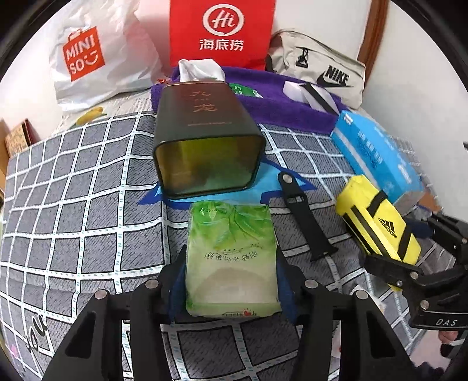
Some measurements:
**Question:** what is distance of the purple towel to the camera
**Answer:** Approx. 0.214 meters.

**Question:** Jaw opening for the green packet at (231, 242)?
**Answer:** Approx. 0.052 meters.

**Question:** Please estimate how far the purple towel at (275, 109) lies from the green packet at (231, 242).
**Answer:** Approx. 0.195 meters.

